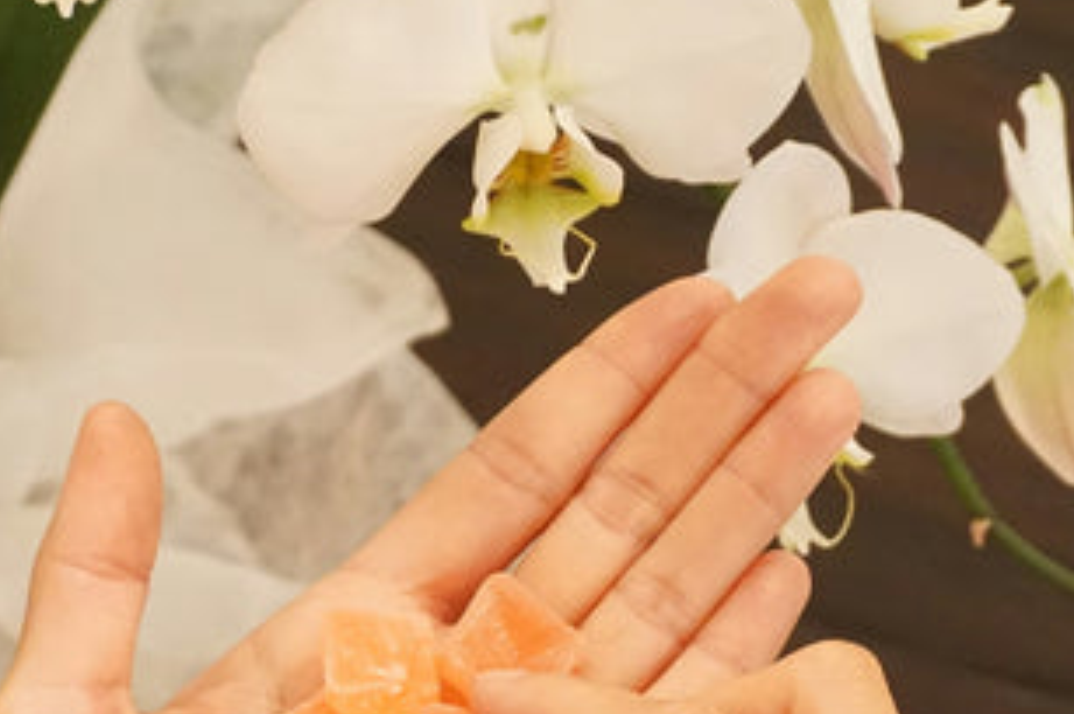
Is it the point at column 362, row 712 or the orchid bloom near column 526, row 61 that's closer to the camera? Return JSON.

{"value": "orchid bloom near column 526, row 61"}

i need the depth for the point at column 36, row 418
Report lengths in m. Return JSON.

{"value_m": 0.69}

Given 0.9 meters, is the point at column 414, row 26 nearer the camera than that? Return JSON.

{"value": true}

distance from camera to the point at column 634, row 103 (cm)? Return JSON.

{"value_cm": 57}

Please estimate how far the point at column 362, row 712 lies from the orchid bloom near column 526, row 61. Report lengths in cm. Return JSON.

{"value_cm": 16}

